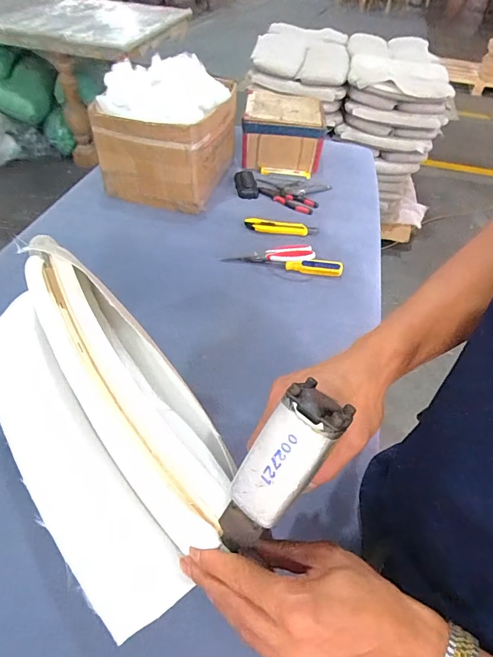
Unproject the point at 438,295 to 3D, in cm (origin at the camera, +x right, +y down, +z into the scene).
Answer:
(16.1, -2.8, 32.7)

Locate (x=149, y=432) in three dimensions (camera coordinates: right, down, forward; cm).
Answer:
(-8.3, 8.9, 33.4)

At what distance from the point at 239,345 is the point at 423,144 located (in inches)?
64.11

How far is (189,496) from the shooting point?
0.305 meters

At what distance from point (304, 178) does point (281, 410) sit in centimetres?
92.9

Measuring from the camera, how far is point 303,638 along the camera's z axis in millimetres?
228

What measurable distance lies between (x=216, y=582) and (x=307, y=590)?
6.5 centimetres

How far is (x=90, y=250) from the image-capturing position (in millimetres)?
780

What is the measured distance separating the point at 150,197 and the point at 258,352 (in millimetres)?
489

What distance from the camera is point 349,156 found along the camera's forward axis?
47.28 inches

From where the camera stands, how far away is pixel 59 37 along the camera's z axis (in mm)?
1890

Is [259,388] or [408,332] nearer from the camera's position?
[408,332]

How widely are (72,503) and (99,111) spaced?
2.628 feet

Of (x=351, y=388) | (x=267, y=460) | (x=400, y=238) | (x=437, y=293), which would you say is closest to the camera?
(x=267, y=460)

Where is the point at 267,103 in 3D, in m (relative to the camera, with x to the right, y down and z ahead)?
(0.056, -0.617, 1.067)

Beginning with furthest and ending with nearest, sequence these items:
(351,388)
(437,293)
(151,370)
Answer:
(151,370), (437,293), (351,388)

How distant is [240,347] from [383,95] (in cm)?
157.7

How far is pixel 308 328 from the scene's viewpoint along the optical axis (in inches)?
27.66

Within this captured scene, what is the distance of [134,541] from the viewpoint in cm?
32.5

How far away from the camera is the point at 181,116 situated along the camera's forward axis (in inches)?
32.28

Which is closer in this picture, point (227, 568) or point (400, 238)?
point (227, 568)

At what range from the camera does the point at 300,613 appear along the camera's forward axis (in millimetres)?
231

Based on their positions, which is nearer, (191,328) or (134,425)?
(134,425)
